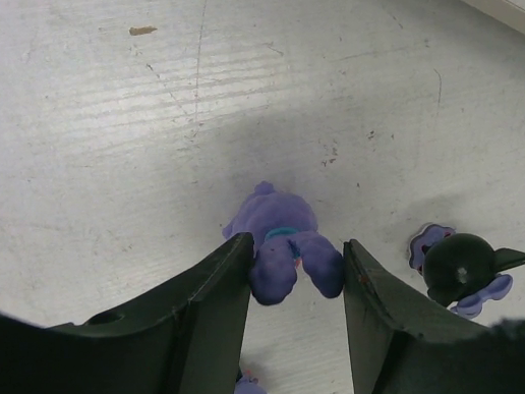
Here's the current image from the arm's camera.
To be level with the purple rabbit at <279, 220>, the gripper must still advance 2.1 centimeters.
